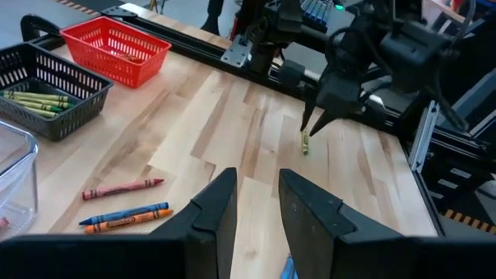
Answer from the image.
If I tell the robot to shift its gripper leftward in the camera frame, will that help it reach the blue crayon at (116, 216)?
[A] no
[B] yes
[B]
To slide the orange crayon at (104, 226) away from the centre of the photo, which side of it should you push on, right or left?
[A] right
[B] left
[A]
